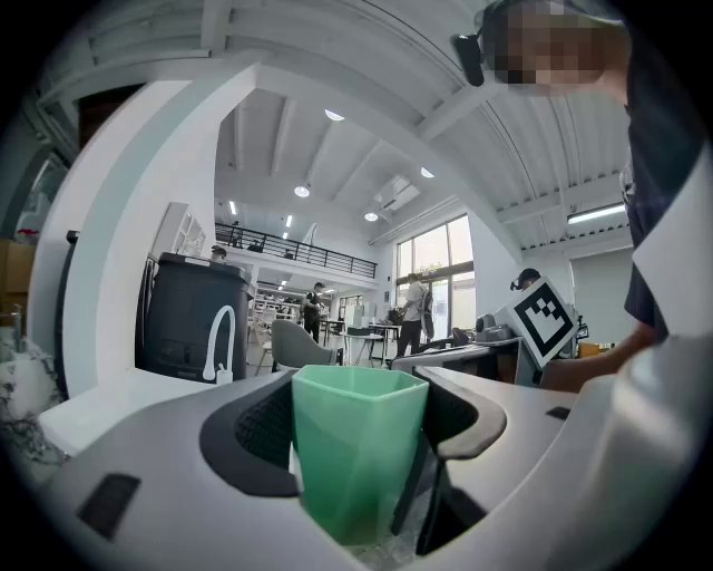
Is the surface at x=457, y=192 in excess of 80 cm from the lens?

yep

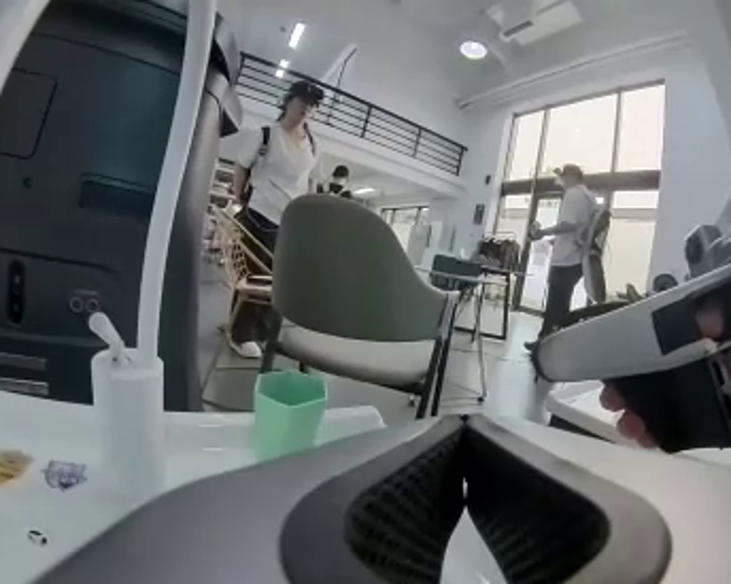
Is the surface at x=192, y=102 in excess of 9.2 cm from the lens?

yep

